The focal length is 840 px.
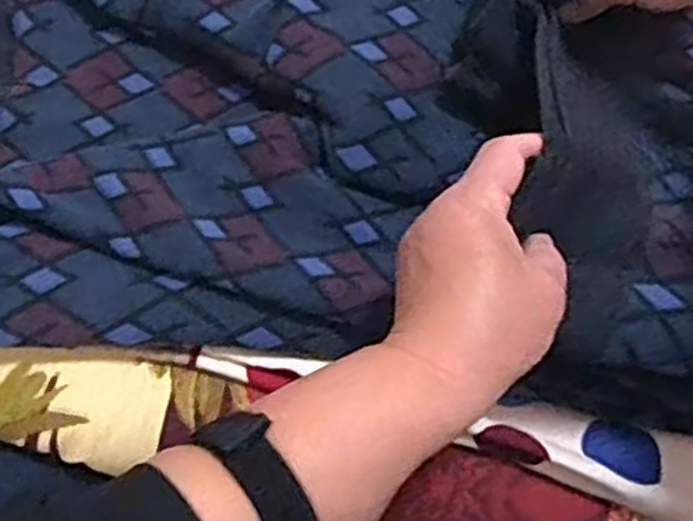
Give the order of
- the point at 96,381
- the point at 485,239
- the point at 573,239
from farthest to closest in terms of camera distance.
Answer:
the point at 96,381 > the point at 573,239 > the point at 485,239

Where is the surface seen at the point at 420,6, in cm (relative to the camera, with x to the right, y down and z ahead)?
(4.3, -15.2, 50.6)

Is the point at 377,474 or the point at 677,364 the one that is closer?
the point at 377,474

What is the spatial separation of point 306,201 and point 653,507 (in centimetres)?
23.9

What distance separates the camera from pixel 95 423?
470mm

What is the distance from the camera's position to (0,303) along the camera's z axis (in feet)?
1.425

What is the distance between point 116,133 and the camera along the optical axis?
50.2 cm

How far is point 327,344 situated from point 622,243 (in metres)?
0.153

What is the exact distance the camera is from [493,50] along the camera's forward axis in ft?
1.530

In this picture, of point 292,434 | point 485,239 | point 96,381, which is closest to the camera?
point 292,434

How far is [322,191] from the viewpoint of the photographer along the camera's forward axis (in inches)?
18.70

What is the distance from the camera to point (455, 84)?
0.480 meters

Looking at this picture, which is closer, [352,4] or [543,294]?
[543,294]

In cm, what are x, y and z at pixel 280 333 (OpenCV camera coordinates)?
(-3.7, 3.9, 46.1)

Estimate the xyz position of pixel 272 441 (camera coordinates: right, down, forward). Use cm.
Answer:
(-2.9, 6.8, 32.1)

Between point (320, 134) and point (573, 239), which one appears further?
point (320, 134)

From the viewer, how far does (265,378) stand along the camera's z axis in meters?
0.480

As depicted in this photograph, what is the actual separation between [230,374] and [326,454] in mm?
166

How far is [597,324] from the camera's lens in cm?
42.1

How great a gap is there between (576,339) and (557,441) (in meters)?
0.085

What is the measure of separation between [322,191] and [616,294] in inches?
6.14

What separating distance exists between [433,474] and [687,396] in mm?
133

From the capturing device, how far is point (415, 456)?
1.095ft
